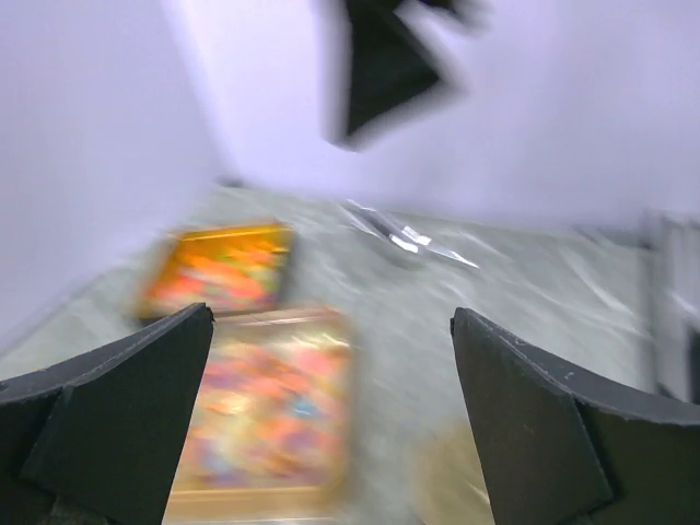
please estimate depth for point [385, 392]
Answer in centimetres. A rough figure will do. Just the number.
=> 43
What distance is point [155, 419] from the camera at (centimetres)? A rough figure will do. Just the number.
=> 11
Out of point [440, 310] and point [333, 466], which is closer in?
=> point [333, 466]
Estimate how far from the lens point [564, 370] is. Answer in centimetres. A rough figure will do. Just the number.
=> 9
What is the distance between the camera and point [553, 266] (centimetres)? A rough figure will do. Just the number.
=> 53
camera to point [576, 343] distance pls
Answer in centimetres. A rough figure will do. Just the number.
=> 44
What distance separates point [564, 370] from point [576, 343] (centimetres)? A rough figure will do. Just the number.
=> 40
